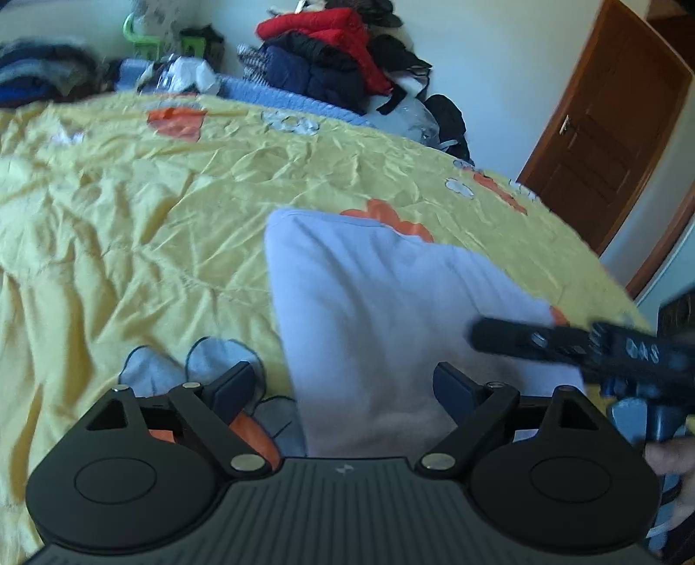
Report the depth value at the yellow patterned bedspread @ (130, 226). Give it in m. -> 0.185
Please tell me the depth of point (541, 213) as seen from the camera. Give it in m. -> 0.599
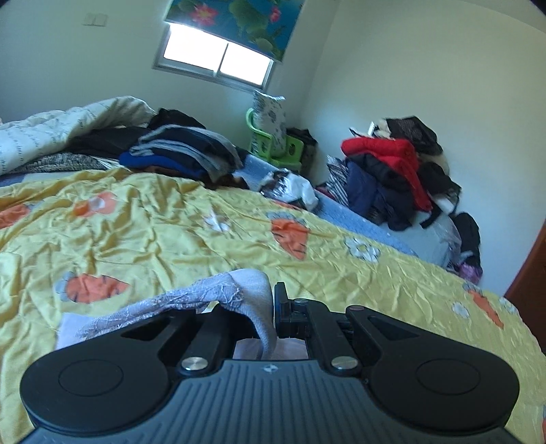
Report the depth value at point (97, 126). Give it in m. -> 0.700
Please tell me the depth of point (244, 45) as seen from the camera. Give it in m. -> 1.772
